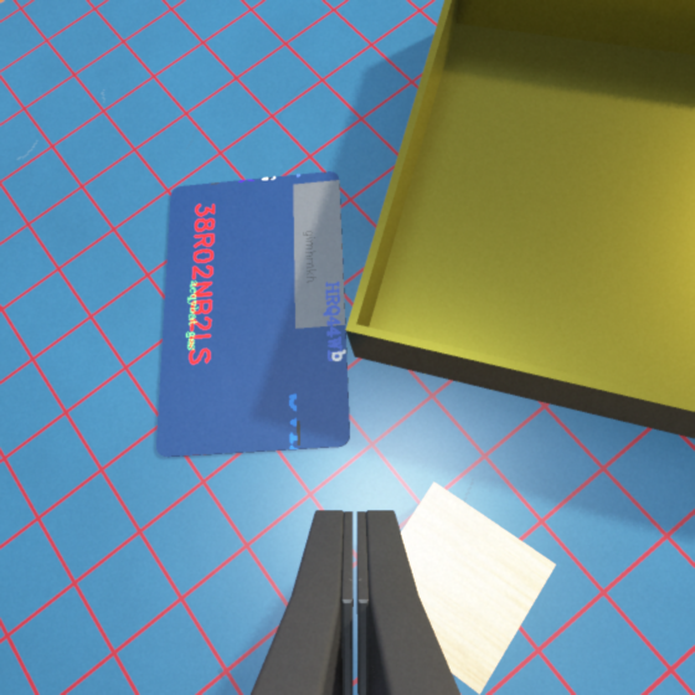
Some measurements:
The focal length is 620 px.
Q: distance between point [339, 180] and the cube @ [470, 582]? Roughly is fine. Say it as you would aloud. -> One hundred twenty-three millimetres.
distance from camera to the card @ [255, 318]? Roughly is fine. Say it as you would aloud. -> One hundred eighty-one millimetres.
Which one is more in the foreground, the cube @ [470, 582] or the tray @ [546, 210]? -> The cube.
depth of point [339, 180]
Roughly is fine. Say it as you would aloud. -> One hundred ninety-three millimetres.
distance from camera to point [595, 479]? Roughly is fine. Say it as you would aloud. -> One hundred fifty-eight millimetres.
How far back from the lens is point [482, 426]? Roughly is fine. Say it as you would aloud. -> One hundred sixty-five millimetres.
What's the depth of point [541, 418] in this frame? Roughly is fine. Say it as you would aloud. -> One hundred sixty-four millimetres.
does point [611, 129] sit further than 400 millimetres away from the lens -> No.
